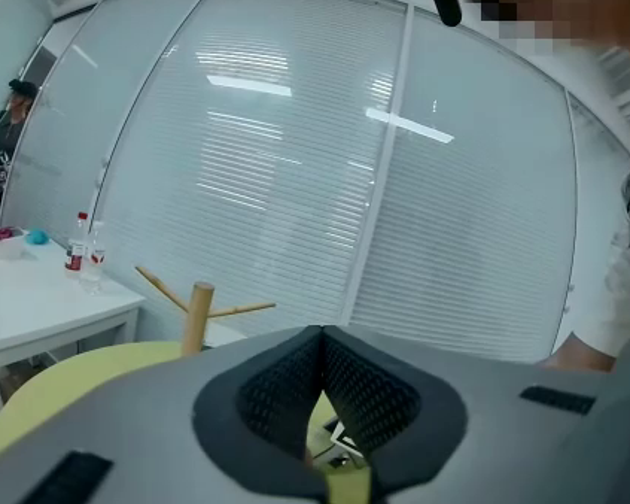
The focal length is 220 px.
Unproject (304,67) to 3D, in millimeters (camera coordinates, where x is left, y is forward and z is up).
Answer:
(46, 721, 732)

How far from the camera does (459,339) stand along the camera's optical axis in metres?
0.77

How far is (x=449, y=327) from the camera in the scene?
76.6 centimetres

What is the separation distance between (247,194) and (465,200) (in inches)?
31.81

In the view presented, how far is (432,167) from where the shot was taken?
2.420 ft

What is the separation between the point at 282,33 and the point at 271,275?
102.9cm

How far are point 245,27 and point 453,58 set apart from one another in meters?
0.99

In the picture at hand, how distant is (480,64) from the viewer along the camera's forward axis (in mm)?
707

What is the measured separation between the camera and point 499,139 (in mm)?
728

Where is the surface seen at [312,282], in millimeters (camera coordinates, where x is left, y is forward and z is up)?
(10, 765, -104)

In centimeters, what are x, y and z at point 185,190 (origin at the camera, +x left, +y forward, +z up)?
(48.2, 74.6, 21.8)

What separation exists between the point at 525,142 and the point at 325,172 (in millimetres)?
960

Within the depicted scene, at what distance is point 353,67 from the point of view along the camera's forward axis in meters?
0.72

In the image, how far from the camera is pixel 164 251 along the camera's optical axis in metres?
0.76

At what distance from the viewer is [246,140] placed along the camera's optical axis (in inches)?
29.02

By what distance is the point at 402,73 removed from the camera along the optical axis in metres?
0.71

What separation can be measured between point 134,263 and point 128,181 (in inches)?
13.18

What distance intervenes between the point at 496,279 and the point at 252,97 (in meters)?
1.20
